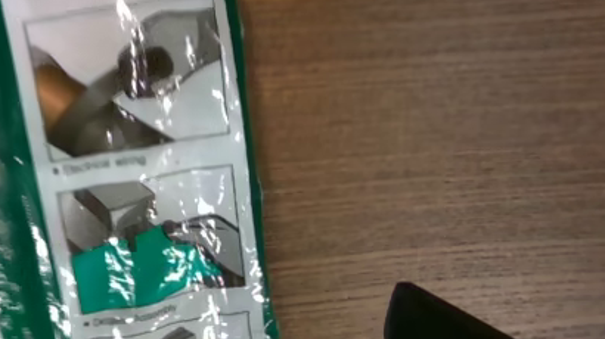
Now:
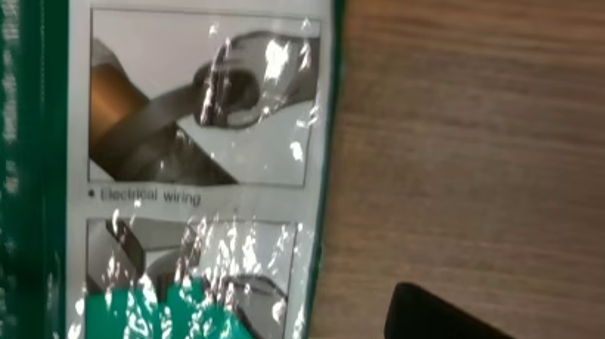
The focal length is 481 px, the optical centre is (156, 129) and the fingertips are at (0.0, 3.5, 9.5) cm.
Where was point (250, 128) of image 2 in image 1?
[172, 93]
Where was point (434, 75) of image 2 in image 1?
[327, 20]
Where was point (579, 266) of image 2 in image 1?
[492, 159]
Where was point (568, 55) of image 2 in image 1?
out of view
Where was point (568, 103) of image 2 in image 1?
[449, 22]
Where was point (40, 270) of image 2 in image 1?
[28, 242]
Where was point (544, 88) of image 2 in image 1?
[426, 12]
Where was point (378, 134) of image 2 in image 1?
[290, 78]
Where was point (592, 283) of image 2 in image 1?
[507, 172]
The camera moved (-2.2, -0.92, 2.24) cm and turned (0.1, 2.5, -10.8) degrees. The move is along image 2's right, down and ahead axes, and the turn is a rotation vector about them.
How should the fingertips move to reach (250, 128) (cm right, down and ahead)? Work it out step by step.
Same point in image 1: (172, 93)
Lens distortion: small
Corrected for the turn = (172, 93) rotated by (-0.1, -2.5, 10.8) degrees = (158, 96)
Parallax in x = 158 − 250 = -92 px
Pixels from centre = 158 − 156 = 2 px
Depth = (focal length × move right − pixels from centre × move ahead) ÷ parallax = (481 × (-2.2) − 2 × 2.24) ÷ (-92) = (-1058.2 − 4.48) ÷ (-92) = -1062.68 ÷ (-92) = 11.6 cm
Right of the camera = (x − centre x) × depth ÷ focal length = (250 − 156) × 11.6 ÷ 481 = 2.3 cm
Down from the camera = (y − centre y) × depth ÷ focal length = (128 − 129) × 11.6 ÷ 481 = 0.0 cm
Offset = (right, down, depth) − fingertips = (2.3, 0.0, 11.6) − (0.0, 3.5, 9.5) = (2.3, -3.5, 2.1) cm
Would closing now pinch that exact spot? no
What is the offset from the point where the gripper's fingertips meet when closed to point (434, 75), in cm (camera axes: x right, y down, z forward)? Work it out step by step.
Same point in image 1: (327, 20)
Lens distortion: small
Corrected for the turn = (327, 20) rotated by (-0.1, -2.5, 10.8) degrees = (321, 54)
Parallax in x = 321 − 434 = -113 px
Pixels from centre = 321 − 156 = 165 px
Depth = (focal length × move right − pixels from centre × move ahead) ÷ parallax = (481 × (-2.2) − 165 × 2.24) ÷ (-113) = (-1058.2 − 369.6) ÷ (-113) = -1427.8 ÷ (-113) = 12.6 cm
Right of the camera = (x − centre x) × depth ÷ focal length = (434 − 156) × 12.6 ÷ 481 = 7.3 cm
Down from the camera = (y − centre y) × depth ÷ focal length = (75 − 129) × 12.6 ÷ 481 = -1.4 cm
Offset = (right, down, depth) − fingertips = (7.3, -1.4, 12.6) − (0.0, 3.5, 9.5) = (7.3, -4.9, 3.1) cm
Would closing now pinch that exact spot? no
